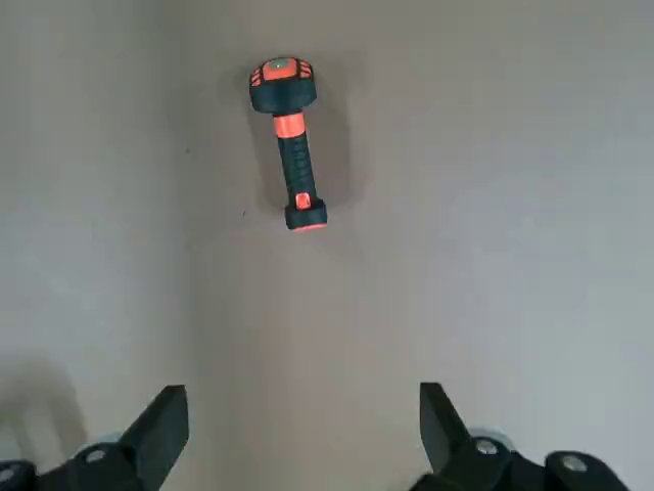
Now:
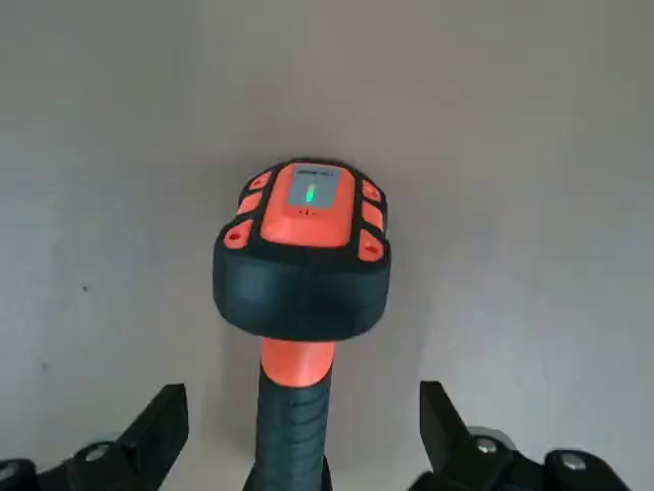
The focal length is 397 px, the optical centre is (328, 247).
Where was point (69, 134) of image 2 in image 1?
[163, 77]
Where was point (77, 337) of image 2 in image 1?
[190, 175]
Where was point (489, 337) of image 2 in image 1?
[379, 122]
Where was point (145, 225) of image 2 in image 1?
[208, 111]
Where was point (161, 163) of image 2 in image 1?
[208, 79]
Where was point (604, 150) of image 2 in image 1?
[404, 19]
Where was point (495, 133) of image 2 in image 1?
[353, 24]
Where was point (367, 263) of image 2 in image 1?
[304, 77]
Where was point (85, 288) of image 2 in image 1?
[188, 150]
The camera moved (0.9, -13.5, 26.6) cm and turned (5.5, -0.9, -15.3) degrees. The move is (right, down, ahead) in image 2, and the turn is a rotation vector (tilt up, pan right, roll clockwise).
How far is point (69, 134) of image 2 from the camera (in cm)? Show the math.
Match in image 1: (163, 77)
Lens distortion: small
Without the rotation = (163, 77) rotated by (-5.5, 0.9, 15.3) degrees = (220, 86)
Shift in x = 220 - 69 = 151 px
Pixels from centre = 220 - 328 = -108 px
Depth = (focal length × move right - pixels from centre × move ahead) / shift = (397 × 0.9 - (-108) × 26.6) / 151 = (357.3 - (-2872.8)) / 151 = 3230.1 / 151 = 21.4 cm
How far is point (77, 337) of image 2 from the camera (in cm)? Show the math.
Match in image 1: (190, 175)
Lens distortion: small
Without the rotation = (190, 175) rotated by (-5.5, 0.9, 15.3) degrees = (217, 181)
Shift in y = 181 - 337 = -156 px
Pixels from centre = 181 - 247 = -66 px
Depth = (focal length × move down - pixels from centre × move ahead) / shift = (397 × (-13.5) - (-66) × 26.6) / (-156) = (-5359.5 - (-1755.6)) / (-156) = -3603.9 / (-156) = 23.1 cm
